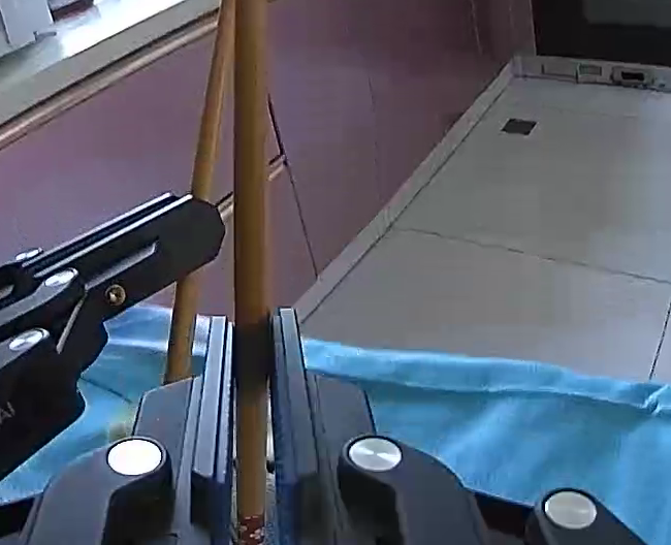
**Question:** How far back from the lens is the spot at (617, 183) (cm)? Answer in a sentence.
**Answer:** Looking through the camera, the spot at (617, 183) is about 169.6 cm away.

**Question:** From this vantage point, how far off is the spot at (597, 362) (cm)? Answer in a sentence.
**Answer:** Along the camera's viewing axis, the spot at (597, 362) is 124.9 cm out.

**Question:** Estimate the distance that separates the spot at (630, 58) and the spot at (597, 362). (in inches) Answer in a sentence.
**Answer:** The straight-line distance between the spot at (630, 58) and the spot at (597, 362) is 53.2 in.

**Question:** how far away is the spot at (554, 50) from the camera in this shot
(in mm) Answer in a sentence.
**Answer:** In camera coordinates, the spot at (554, 50) has a depth of 2202 mm.

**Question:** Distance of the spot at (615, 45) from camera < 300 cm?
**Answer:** Yes

